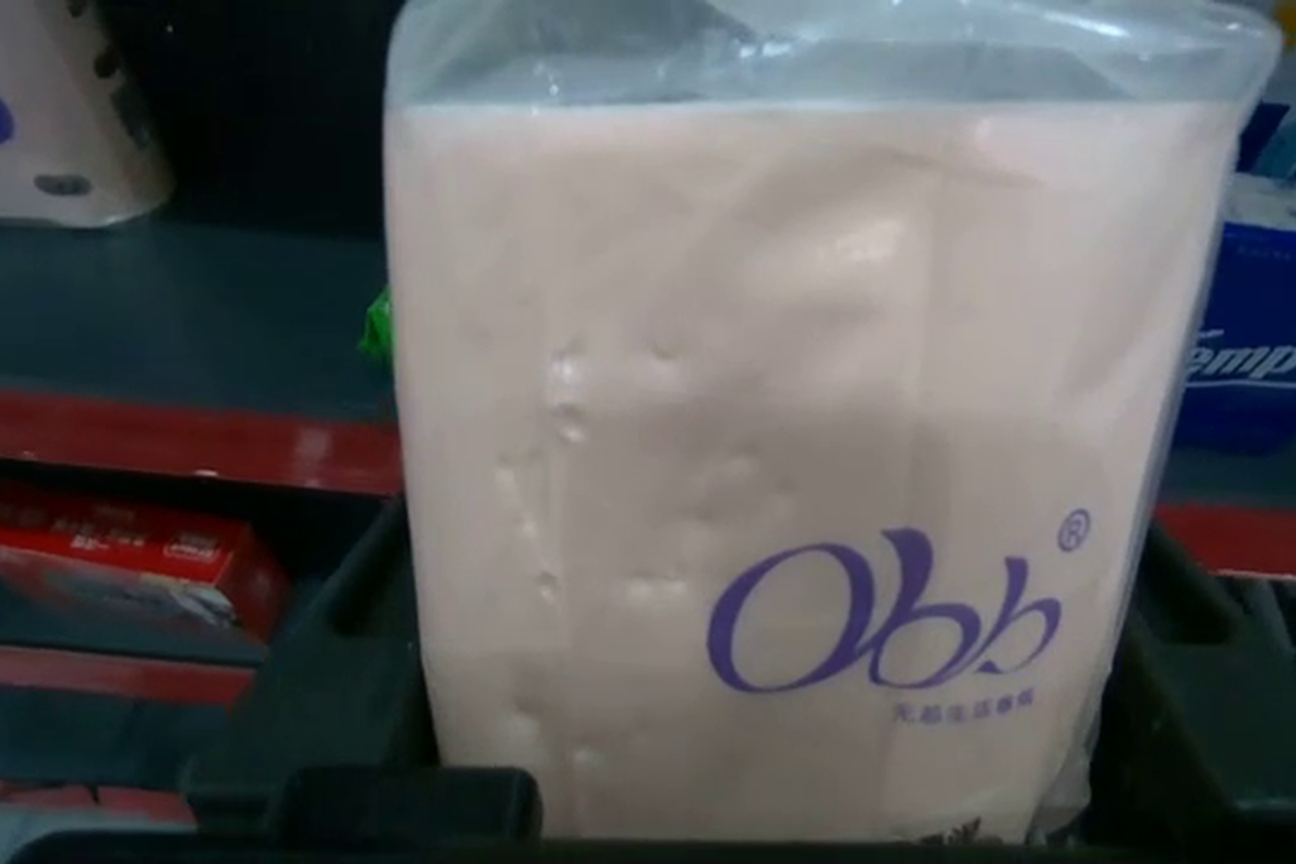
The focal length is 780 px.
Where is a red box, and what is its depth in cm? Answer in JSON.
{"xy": [154, 562], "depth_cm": 68.2}
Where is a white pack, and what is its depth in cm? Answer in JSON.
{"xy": [800, 236], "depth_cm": 6.0}
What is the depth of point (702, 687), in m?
0.071
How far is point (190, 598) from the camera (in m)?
0.697
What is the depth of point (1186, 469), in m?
0.427
